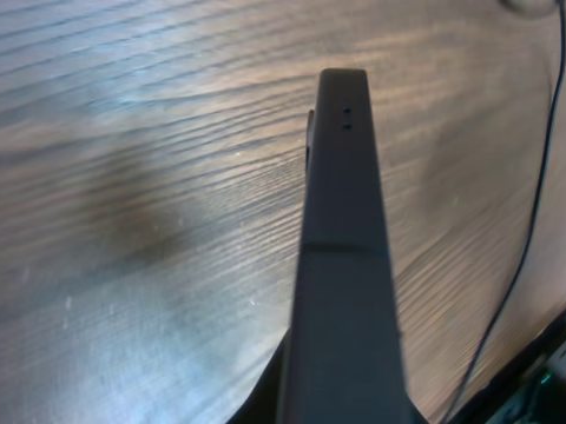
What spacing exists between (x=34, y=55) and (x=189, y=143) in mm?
73

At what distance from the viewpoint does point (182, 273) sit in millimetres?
217

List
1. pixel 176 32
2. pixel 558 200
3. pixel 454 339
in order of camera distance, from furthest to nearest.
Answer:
pixel 558 200
pixel 454 339
pixel 176 32

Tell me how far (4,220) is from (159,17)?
11.6 cm

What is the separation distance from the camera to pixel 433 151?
29.3 centimetres

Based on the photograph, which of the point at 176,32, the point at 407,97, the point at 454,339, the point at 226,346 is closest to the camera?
the point at 176,32

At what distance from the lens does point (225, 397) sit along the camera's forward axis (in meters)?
0.244

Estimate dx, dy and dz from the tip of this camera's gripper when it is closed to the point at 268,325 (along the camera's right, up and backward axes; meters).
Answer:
(-0.016, -0.040, -0.155)

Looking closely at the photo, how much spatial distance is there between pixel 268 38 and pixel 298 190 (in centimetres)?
9.0

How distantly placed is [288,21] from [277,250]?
13.5cm

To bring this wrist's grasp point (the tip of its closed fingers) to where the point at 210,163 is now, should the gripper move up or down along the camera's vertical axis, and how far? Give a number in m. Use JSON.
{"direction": "up", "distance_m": 0.061}

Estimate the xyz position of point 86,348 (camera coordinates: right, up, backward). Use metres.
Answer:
(-0.098, -0.069, -0.201)

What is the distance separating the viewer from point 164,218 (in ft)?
0.680

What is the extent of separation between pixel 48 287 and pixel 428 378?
31.3cm

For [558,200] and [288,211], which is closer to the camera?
[288,211]

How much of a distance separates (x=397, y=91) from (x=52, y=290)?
0.783 ft

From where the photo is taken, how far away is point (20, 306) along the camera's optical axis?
0.605 ft

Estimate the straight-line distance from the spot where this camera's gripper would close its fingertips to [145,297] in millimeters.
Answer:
140

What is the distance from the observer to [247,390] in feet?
0.821

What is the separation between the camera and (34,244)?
18.3 cm

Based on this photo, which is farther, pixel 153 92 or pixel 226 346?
pixel 226 346

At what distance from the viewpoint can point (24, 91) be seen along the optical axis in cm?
17.1

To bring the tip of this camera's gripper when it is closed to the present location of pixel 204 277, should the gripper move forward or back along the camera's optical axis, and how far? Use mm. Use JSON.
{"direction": "forward", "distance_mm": 128}

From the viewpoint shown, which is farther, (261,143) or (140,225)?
(261,143)

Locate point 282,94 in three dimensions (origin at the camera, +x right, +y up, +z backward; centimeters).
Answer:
(0.0, 6.9, -22.5)

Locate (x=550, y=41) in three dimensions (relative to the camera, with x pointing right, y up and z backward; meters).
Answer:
(0.255, 0.163, -0.343)

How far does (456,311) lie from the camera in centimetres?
34.6
